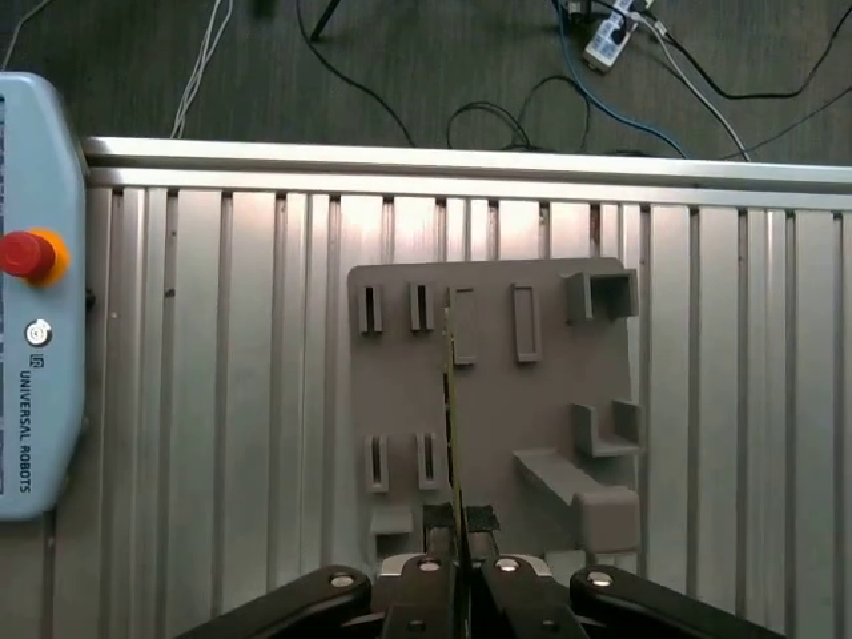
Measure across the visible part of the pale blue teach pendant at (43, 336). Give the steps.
Actual span: about 28.7 cm
Opposite edges: (43, 79), (43, 513)
Apparent span = 513 - 79 = 434 px
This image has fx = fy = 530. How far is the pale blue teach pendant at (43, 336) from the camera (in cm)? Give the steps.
Distance = focal length * actual span / apparent span = 530 * 28.7 / 434 = 35.0 cm
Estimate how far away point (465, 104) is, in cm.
125.6
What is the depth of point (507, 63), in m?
1.264
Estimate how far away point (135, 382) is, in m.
0.382
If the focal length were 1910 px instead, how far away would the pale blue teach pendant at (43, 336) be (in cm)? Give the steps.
Distance = focal length * actual span / apparent span = 1910 * 28.7 / 434 = 126.3 cm
